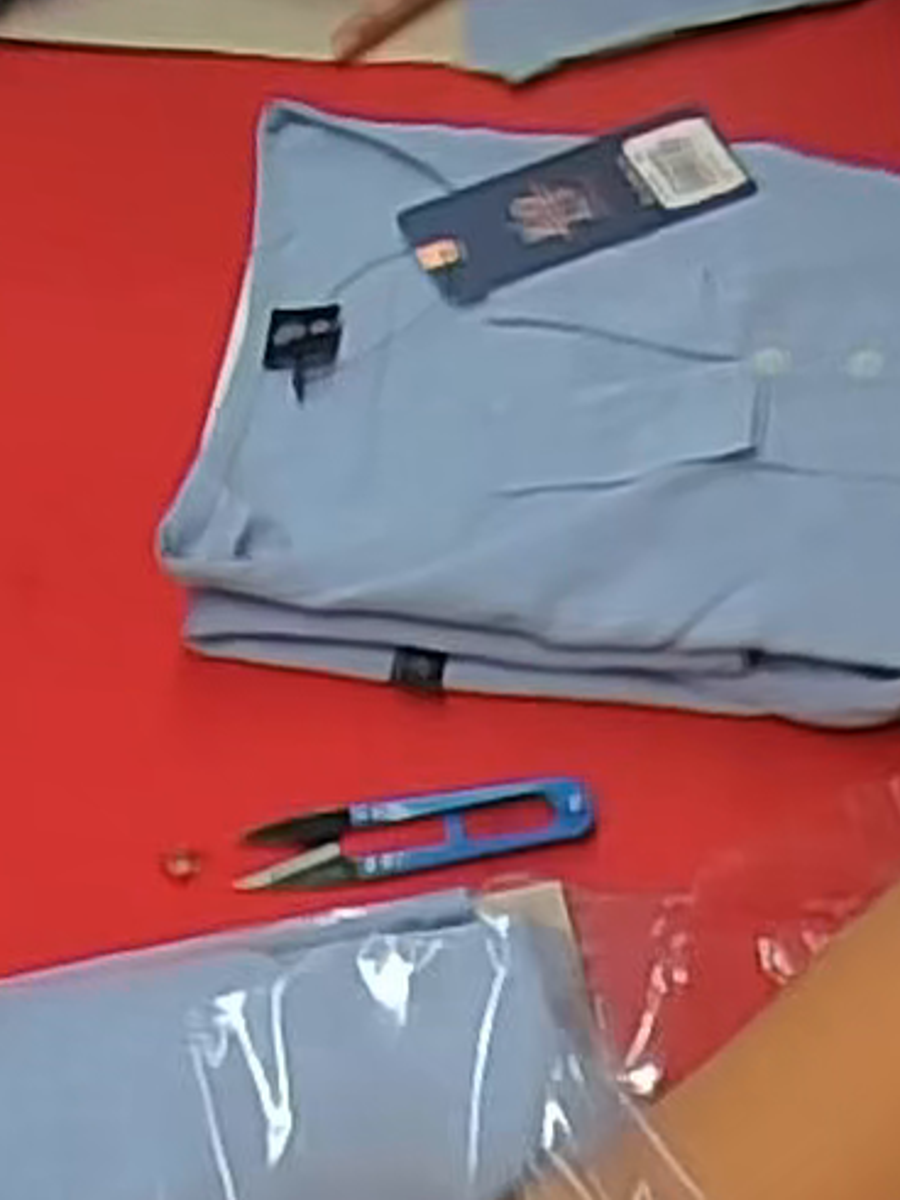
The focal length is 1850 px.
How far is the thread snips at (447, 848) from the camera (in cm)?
54.5
